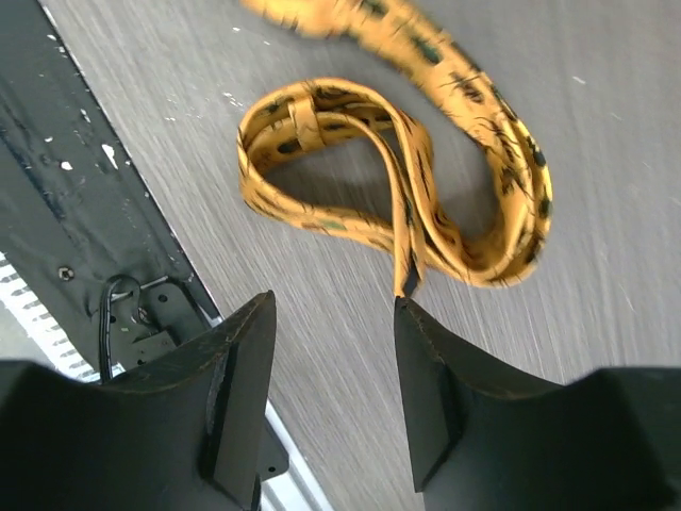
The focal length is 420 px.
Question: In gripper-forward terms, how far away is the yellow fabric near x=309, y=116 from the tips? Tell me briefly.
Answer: About 11.6 centimeters along the axis.

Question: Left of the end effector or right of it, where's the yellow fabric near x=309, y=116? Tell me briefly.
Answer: Going by the photo, left.

